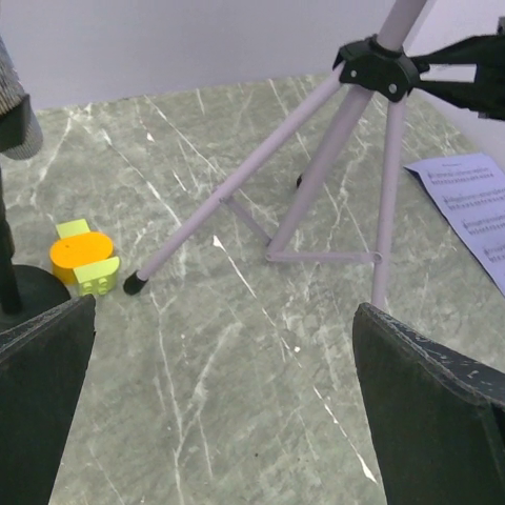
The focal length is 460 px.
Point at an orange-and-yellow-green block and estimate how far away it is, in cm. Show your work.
Position in the image: (85, 263)
Endpoints: (59, 239), (115, 282)
Size in the image = sqrt((115 - 59)**2 + (282 - 239)**2) = 71 px
Actual size ~ 7.3 cm
Depth = focal length * actual size / size in the image = 460 * 7.3 / 71 = 47.3 cm
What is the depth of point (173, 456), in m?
0.410
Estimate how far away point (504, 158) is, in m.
0.868
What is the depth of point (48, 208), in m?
0.528
